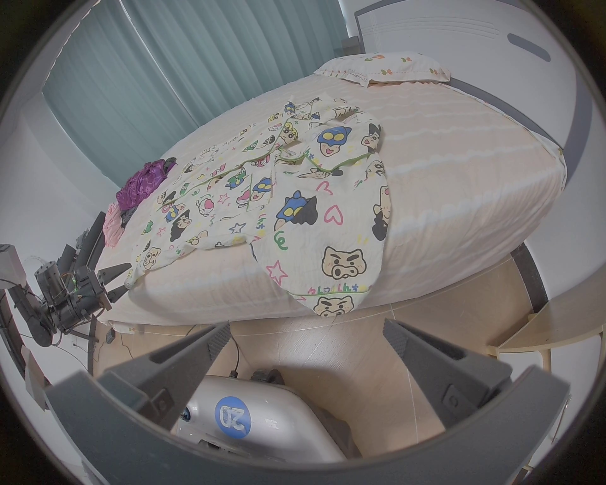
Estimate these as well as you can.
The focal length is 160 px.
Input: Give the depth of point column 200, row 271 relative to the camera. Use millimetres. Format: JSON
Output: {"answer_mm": 214}
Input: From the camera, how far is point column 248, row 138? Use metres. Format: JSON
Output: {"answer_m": 0.363}
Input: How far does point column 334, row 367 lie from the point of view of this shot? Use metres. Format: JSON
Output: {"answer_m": 0.427}
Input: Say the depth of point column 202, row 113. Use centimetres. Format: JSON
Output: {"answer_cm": 117.1}
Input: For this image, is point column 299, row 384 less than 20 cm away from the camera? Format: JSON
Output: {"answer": false}
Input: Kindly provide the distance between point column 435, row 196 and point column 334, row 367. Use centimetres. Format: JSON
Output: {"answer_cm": 51.9}
